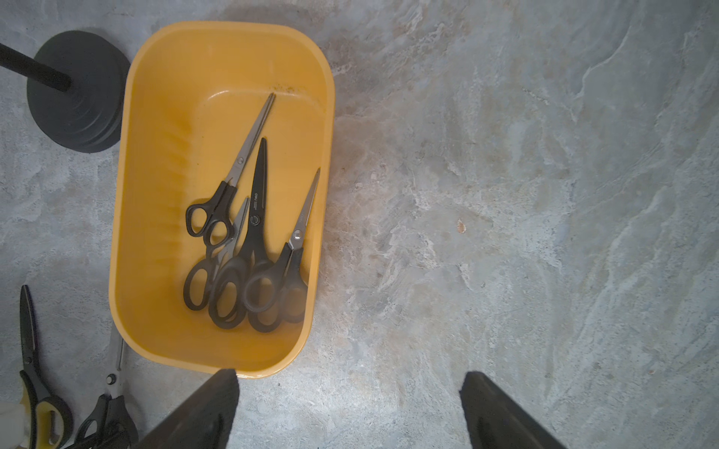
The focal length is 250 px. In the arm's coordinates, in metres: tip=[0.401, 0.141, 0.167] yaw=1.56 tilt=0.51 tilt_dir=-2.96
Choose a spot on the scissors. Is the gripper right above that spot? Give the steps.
Scissors: at (215, 208)
Where the gripper would land: (367, 299)
Error right in the image ≈ -0.152 m
Error up in the image ≈ 0.084 m
Image right, in the arm's axes = (cos(yaw), sin(yaw)) = (cos(1.56), sin(1.56)) = (0.011, 1.000)
Image up, in the arm's axes = (-sin(yaw), cos(yaw)) = (-1.000, 0.011)
Move = error right × image right + error up × image up = -0.152 × (0.011, 1.000) + 0.084 × (-1.000, 0.011) = (-0.086, -0.151) m
Target = tip + move = (0.401, 0.141) + (-0.086, -0.151) = (0.315, -0.010) m
Length of the move = √((-0.086)² + (-0.151)²) = 0.174 m
Lined up (within 0.02 m)? 0.174 ≥ 0.02, so no
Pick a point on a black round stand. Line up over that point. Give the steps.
Black round stand: at (76, 72)
Where the gripper would land: (367, 299)
Error right in the image ≈ -0.293 m
Error up in the image ≈ 0.213 m
Image right, in the arm's axes = (cos(yaw), sin(yaw)) = (cos(1.56), sin(1.56)) = (0.011, 1.000)
Image up, in the arm's axes = (-sin(yaw), cos(yaw)) = (-1.000, 0.011)
Move = error right × image right + error up × image up = -0.293 × (0.011, 1.000) + 0.213 × (-1.000, 0.011) = (-0.216, -0.291) m
Target = tip + move = (0.401, 0.141) + (-0.216, -0.291) = (0.185, -0.150) m
Length of the move = √((-0.216)² + (-0.291)²) = 0.362 m
Lined up to begin with (within 0.02 m)? 0.362 ≥ 0.02, so no
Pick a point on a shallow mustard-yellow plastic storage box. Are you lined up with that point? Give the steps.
Shallow mustard-yellow plastic storage box: at (208, 69)
Where the gripper would land: (367, 299)
Error right in the image ≈ -0.143 m
Error up in the image ≈ 0.198 m
Image right, in the arm's axes = (cos(yaw), sin(yaw)) = (cos(1.56), sin(1.56)) = (0.011, 1.000)
Image up, in the arm's axes = (-sin(yaw), cos(yaw)) = (-1.000, 0.011)
Move = error right × image right + error up × image up = -0.143 × (0.011, 1.000) + 0.198 × (-1.000, 0.011) = (-0.200, -0.141) m
Target = tip + move = (0.401, 0.141) + (-0.200, -0.141) = (0.201, 0.000) m
Length of the move = √((-0.200)² + (-0.141)²) = 0.245 m
Lined up (within 0.02 m)? 0.245 ≥ 0.02, so no
